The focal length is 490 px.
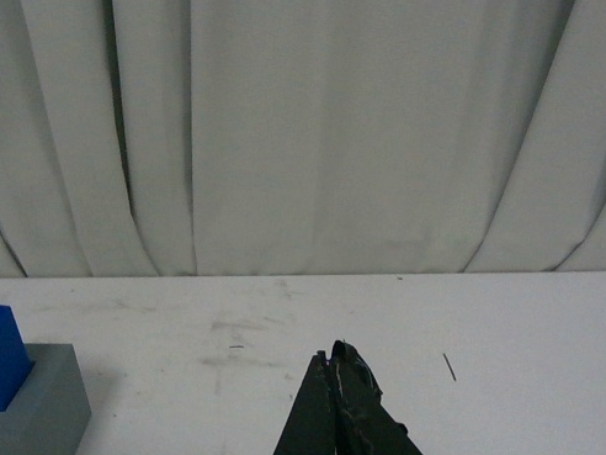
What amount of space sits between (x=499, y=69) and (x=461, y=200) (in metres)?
0.142

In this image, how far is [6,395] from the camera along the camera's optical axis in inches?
12.16

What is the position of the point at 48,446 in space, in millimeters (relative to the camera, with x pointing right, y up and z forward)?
(-180, -156, 326)

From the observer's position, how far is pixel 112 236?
554mm

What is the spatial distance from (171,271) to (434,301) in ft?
1.047

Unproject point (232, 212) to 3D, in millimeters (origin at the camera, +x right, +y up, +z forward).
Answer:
(-81, 16, 554)

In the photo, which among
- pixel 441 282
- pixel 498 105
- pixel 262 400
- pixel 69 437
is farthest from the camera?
pixel 441 282

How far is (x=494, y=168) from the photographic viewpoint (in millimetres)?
545

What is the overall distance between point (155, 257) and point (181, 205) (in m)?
0.086

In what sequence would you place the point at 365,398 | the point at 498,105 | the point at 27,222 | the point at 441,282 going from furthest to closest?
1. the point at 441,282
2. the point at 27,222
3. the point at 498,105
4. the point at 365,398

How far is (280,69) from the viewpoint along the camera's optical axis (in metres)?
0.470

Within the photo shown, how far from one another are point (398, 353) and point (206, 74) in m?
0.330

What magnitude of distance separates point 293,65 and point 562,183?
31.9 cm

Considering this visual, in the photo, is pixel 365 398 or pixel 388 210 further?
pixel 388 210

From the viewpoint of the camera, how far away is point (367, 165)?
20.94 inches

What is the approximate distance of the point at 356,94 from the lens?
488 mm

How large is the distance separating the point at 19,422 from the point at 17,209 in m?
0.308

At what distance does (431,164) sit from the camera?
53.5 centimetres

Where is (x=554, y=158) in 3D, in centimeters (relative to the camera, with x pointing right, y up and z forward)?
(26.2, 7.1, 53.4)

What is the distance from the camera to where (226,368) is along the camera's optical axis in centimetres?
46.7

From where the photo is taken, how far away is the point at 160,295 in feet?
1.877

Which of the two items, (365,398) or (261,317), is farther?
(261,317)
